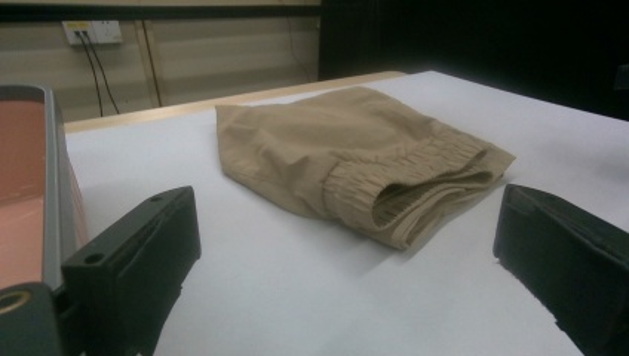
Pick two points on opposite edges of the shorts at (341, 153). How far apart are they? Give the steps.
Actual size ≈ 27.5 cm
Opposite edges: (215, 110), (474, 200)
Size in pixels = √((474 − 215)² + (200 − 110)²) = 274 px
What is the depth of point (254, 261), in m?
0.21
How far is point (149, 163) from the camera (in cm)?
31.5
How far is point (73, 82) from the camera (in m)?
1.18
